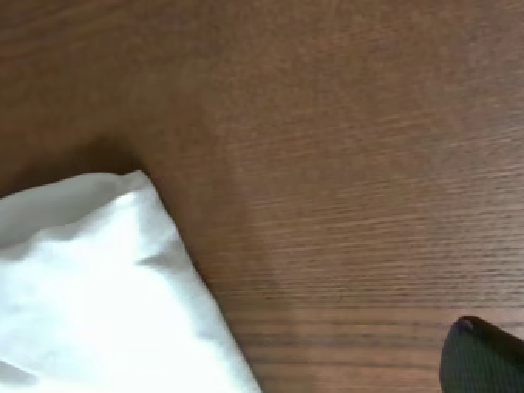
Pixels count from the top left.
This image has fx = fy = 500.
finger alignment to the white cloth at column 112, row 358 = 5.1 cm to the left, 13.4 cm down.
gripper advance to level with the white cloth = 12.2 cm.
